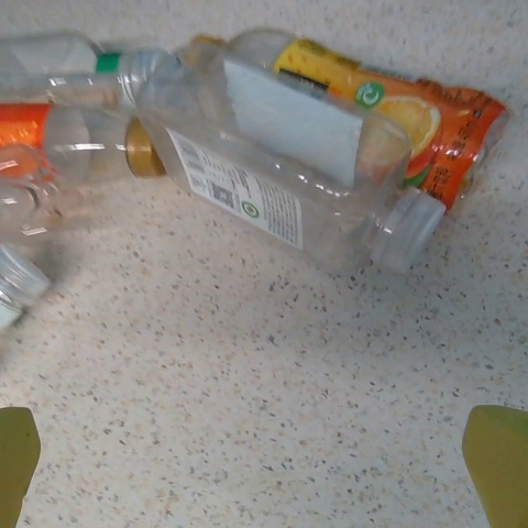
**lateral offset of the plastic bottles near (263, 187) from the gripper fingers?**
Right by 8 mm.

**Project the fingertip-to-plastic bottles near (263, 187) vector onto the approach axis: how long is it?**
144 mm.

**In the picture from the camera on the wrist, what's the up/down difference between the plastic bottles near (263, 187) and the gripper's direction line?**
Up by 13 mm.

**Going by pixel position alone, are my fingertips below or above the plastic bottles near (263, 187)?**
Below.

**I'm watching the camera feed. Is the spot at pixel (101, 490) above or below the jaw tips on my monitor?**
Below.

